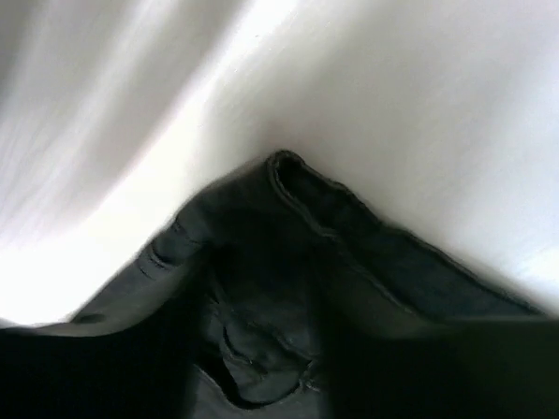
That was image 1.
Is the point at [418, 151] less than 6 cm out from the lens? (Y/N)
N
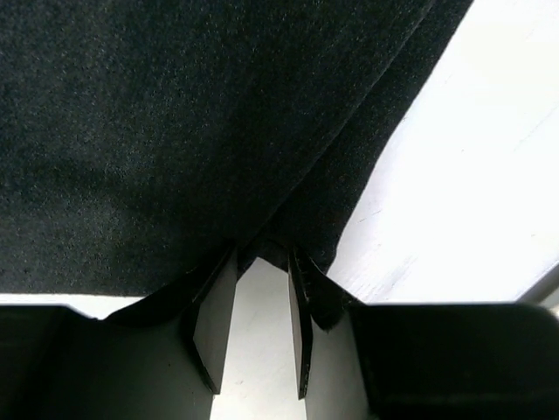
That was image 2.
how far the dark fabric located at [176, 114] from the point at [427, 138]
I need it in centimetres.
approx. 10.4 cm
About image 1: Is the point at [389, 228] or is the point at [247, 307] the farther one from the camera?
the point at [247, 307]
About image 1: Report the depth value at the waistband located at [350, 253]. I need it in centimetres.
approx. 14.5 cm
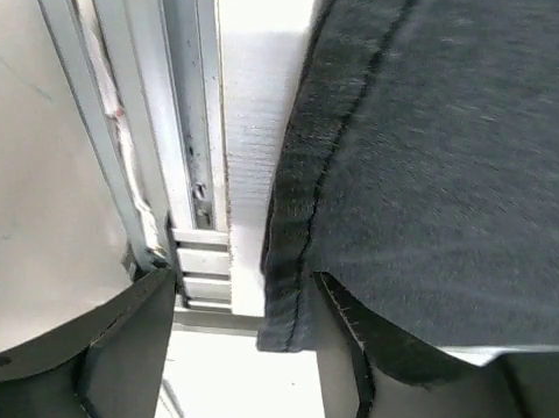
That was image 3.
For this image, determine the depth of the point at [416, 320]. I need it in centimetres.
approx. 18.8 cm
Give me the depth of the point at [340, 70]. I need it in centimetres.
approx. 10.4 cm
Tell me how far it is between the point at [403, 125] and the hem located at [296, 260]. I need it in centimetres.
approx. 5.7 cm
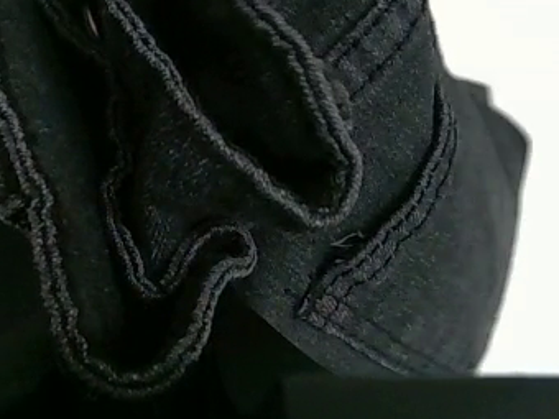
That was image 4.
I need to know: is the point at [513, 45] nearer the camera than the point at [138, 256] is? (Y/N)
N
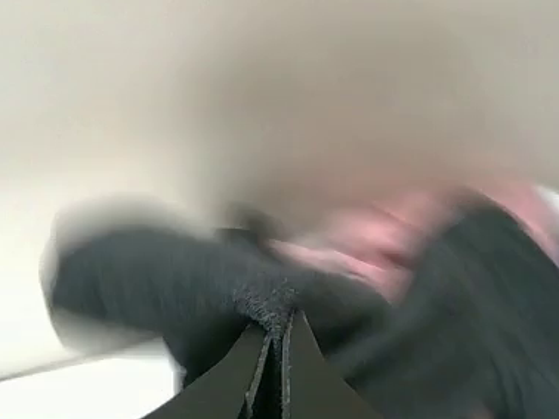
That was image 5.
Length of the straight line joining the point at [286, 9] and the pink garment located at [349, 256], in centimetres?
approx. 25.3 cm
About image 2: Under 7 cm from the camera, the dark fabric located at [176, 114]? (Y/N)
N
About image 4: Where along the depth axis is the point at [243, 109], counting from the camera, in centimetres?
approx. 10.3 cm
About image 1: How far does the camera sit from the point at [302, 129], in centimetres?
approx. 11.8 cm
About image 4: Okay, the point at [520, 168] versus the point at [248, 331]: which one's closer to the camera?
the point at [248, 331]
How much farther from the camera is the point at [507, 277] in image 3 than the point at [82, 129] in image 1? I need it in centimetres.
4.6 cm
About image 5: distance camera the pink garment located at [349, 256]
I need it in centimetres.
approx. 59.3 cm
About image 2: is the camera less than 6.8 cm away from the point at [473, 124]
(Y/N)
N
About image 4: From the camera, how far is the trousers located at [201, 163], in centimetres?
approx. 9.6 cm
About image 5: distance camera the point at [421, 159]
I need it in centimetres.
approx. 59.6 cm
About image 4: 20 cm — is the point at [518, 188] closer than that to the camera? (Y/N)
N
